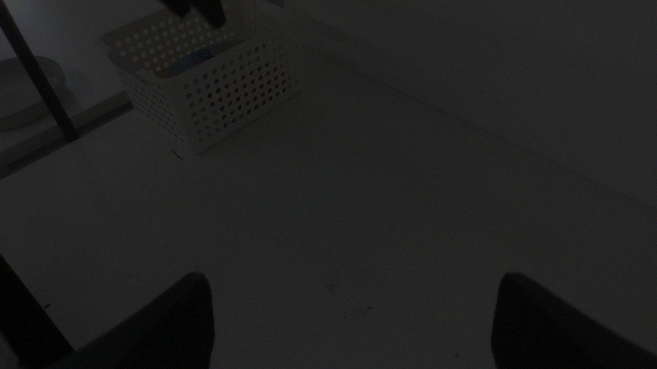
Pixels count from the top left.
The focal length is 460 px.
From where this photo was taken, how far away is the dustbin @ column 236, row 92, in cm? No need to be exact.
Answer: 68 cm.
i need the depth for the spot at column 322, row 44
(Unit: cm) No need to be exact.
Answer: 91 cm.
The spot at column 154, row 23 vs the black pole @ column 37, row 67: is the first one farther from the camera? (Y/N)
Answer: Y.
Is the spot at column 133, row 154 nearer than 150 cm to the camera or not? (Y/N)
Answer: Y.
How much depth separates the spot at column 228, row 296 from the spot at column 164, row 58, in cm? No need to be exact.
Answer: 23 cm.
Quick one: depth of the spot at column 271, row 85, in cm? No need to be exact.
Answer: 74 cm.
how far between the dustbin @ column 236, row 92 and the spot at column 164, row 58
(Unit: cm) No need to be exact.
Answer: 17 cm.
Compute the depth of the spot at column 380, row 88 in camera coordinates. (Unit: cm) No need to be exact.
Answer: 80 cm.
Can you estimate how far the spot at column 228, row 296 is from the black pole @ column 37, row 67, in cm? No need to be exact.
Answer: 40 cm.
